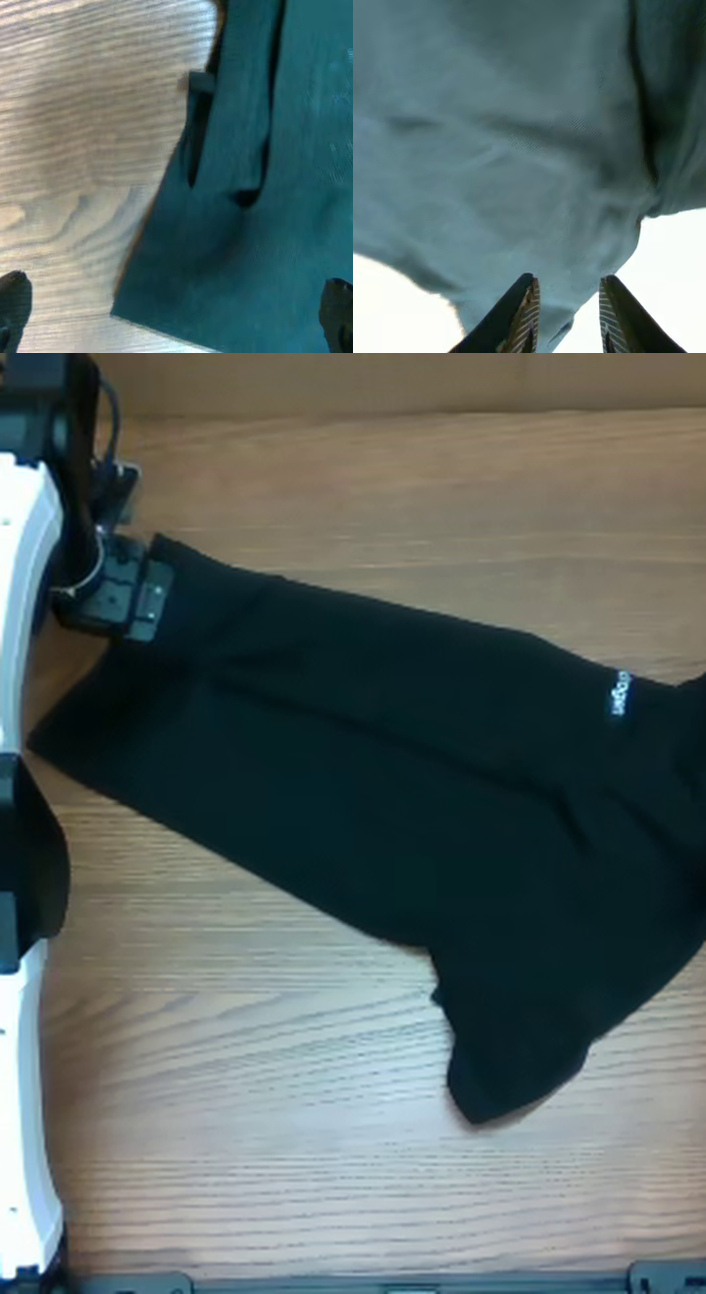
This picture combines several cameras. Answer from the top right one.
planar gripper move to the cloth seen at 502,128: left by 4.0 centimeters and up by 1.7 centimeters
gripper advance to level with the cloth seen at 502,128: 11.4 centimeters
